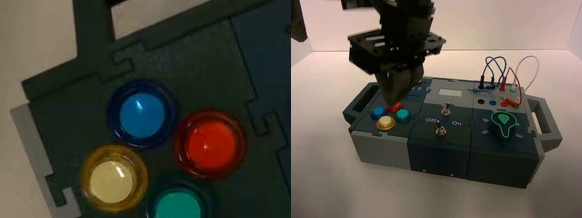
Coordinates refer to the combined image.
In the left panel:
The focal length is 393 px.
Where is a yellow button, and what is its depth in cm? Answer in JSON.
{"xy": [112, 181], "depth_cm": 19.0}
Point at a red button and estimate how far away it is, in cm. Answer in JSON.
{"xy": [211, 144], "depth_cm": 17.6}
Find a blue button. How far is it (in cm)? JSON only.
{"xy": [142, 116], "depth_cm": 18.1}
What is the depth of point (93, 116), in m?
0.193
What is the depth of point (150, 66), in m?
0.185
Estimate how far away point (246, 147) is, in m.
0.179
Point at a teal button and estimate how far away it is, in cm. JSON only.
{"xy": [178, 212], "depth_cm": 18.3}
